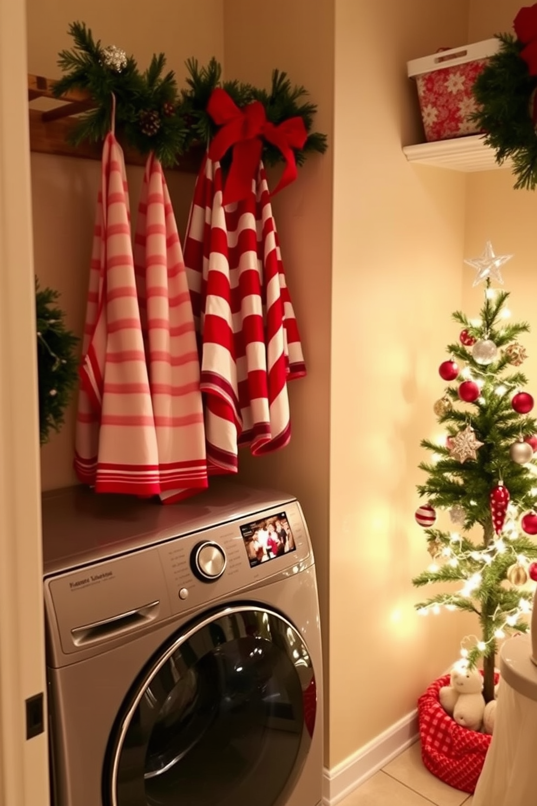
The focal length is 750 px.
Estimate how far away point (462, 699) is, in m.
2.148
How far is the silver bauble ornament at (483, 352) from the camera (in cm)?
194.4
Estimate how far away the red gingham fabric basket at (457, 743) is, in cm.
211.3
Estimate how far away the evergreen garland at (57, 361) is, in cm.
128.2
